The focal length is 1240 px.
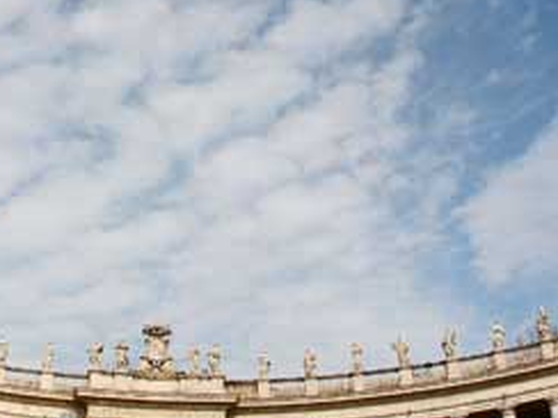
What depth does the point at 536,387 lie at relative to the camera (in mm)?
64840

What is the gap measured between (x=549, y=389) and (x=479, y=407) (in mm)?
3817

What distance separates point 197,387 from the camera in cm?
6794

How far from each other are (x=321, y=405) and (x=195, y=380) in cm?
702

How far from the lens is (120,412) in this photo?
65.8 m

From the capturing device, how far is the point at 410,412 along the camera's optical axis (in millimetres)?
66710

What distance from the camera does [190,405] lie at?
66.5 meters

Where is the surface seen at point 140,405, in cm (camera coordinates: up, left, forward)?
(-1059, 745, 6614)

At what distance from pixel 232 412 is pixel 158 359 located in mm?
5066

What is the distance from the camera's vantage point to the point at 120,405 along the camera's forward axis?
65.9m

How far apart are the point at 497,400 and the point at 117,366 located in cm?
2044

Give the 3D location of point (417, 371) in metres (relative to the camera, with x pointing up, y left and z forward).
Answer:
(-8.83, -7.49, 67.90)

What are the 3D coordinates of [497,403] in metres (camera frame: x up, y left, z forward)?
(-10.14, -11.34, 65.41)

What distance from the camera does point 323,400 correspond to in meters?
67.3

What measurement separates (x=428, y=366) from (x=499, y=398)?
170 inches

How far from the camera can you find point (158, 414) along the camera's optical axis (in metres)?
66.2

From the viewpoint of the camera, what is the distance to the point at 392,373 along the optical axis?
68236 millimetres

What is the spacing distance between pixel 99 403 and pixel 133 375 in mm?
2783
